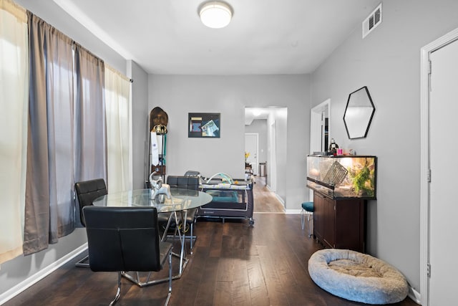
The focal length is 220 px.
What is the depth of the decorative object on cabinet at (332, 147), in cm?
308.4
